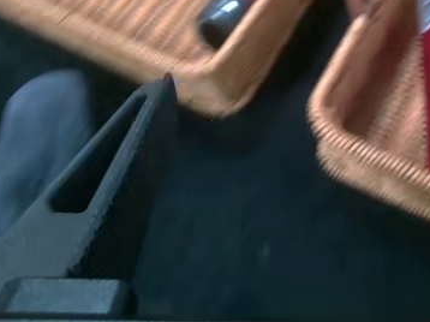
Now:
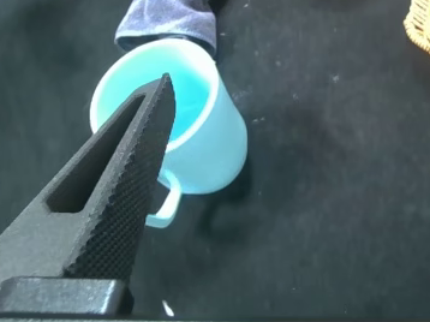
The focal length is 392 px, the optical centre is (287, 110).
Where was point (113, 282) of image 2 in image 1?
on the gripper
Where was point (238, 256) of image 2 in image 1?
out of view
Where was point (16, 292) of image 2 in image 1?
on the gripper
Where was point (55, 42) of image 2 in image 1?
out of view
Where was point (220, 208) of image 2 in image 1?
out of view
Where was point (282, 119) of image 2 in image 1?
out of view
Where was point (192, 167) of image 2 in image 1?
out of view
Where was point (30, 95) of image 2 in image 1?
out of view
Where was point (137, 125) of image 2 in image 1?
on the gripper
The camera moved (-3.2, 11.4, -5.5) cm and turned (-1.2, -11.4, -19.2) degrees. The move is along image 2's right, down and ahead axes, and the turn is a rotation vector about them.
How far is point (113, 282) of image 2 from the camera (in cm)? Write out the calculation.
Match in image 1: it moves with the camera, so can't triangulate
Estimated depth ≈ 6.4 cm
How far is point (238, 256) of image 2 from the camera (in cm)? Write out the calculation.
Match in image 1: out of view, so can't triangulate
Estimated depth ≈ 26.7 cm
